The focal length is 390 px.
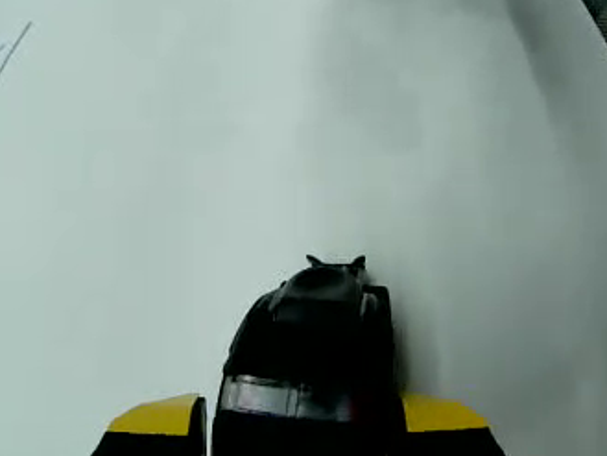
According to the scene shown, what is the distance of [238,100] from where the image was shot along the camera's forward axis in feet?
0.76

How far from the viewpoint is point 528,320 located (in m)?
0.15

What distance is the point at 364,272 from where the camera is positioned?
0.581 feet

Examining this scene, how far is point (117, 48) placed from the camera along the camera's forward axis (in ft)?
0.94

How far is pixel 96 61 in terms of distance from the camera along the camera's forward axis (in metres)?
0.29

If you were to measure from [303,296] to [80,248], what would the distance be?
181 mm

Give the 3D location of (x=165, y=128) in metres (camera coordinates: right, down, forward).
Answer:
(-0.090, -0.063, 0.236)

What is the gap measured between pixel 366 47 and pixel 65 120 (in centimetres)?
23.7

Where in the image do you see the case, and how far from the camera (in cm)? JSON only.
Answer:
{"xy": [305, 392], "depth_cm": 8.3}

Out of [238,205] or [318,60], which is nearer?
[238,205]

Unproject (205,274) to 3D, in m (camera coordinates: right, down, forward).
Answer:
(-0.050, 0.024, 0.194)

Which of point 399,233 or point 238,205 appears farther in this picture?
point 238,205

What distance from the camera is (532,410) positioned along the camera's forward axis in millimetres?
140

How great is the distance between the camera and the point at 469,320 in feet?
0.53

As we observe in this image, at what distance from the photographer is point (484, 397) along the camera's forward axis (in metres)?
0.15

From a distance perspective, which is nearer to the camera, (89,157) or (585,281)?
(585,281)

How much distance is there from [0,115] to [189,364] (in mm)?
333

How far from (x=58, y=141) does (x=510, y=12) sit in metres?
0.35
